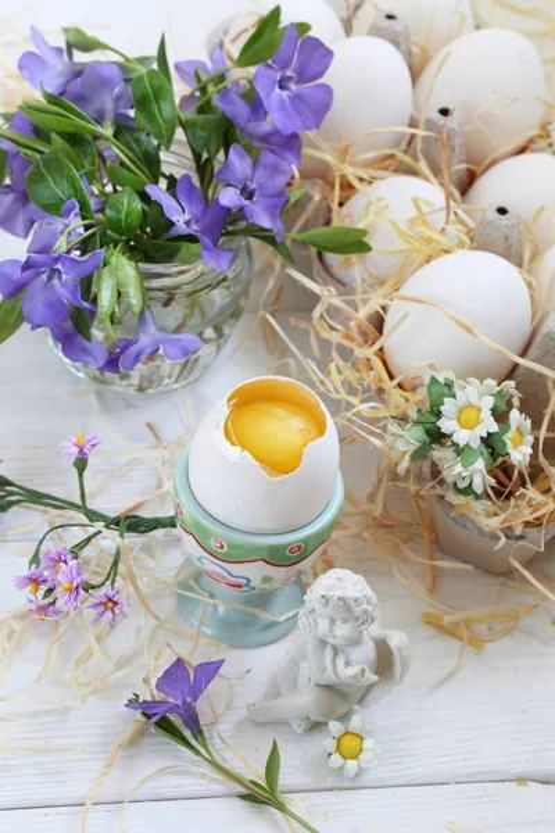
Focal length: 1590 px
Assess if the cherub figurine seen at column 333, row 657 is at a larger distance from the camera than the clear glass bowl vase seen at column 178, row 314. No
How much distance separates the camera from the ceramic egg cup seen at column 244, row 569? 502 mm
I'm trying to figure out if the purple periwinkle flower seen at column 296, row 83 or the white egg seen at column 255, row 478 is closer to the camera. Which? The white egg
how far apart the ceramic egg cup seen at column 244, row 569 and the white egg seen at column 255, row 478 40 mm
